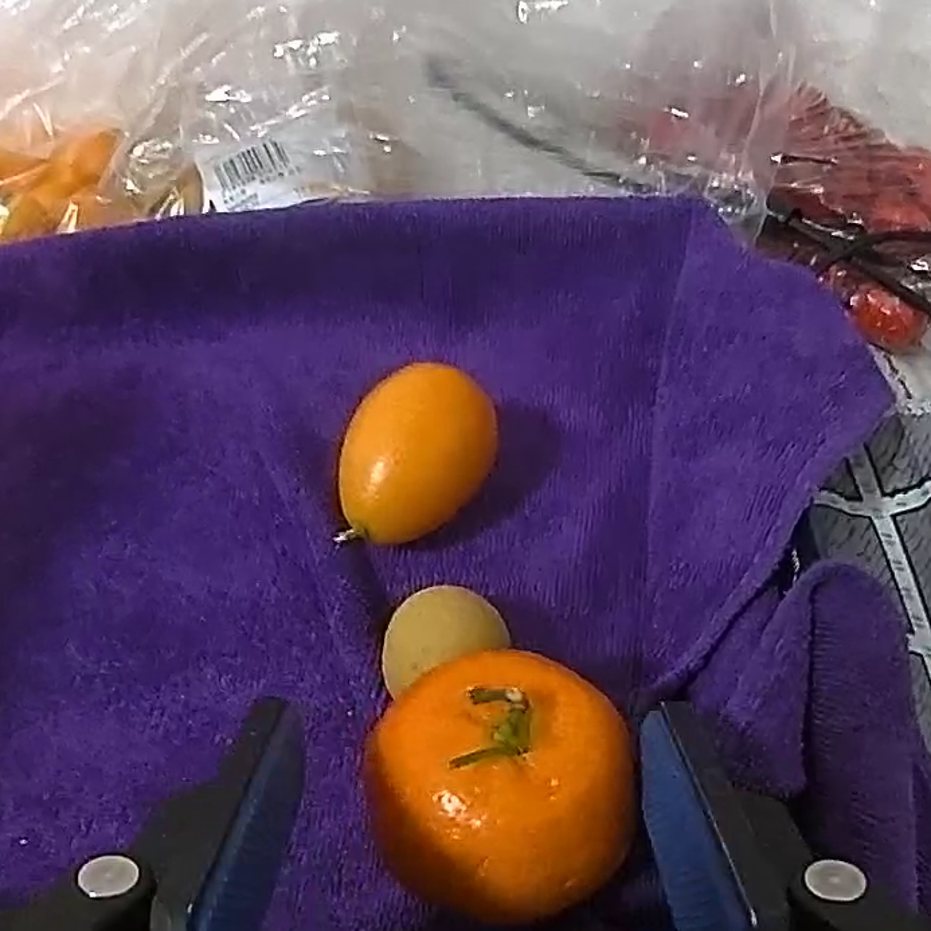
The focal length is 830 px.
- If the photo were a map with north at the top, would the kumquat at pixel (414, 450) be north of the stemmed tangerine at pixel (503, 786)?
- Yes
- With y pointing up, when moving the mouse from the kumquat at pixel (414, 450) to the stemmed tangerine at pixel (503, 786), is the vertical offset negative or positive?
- Negative
